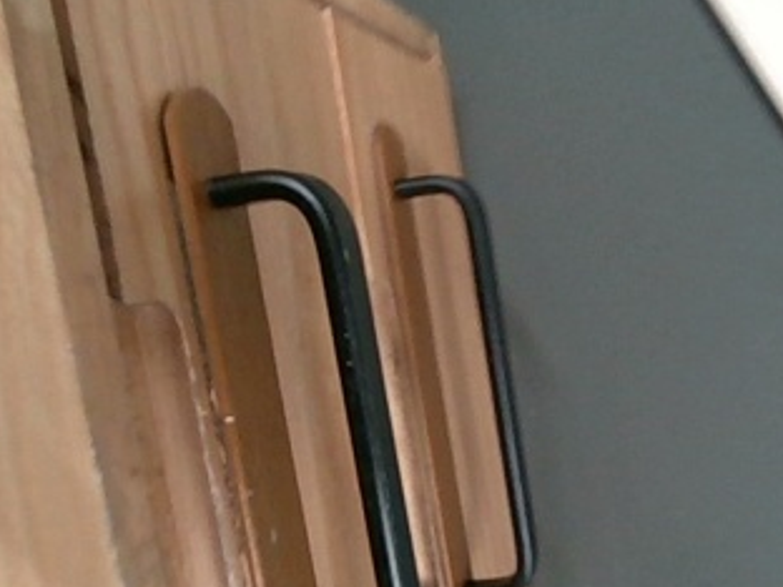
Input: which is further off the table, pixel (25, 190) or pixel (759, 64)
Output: The one that's higher is pixel (25, 190).
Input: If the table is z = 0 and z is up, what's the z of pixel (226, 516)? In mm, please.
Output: Relative to the table, the height of pixel (226, 516) is 308mm.
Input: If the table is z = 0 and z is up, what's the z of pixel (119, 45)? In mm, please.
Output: Relative to the table, the height of pixel (119, 45) is 311mm.
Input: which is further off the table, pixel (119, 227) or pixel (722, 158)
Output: The one that's higher is pixel (119, 227).
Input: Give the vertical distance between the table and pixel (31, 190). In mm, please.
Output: Pixel (31, 190) is 347mm above the table.
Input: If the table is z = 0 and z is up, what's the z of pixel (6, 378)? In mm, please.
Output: Relative to the table, the height of pixel (6, 378) is 346mm.
